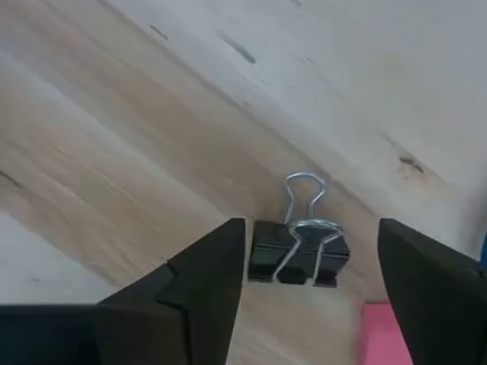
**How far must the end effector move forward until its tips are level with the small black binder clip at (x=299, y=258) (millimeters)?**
9

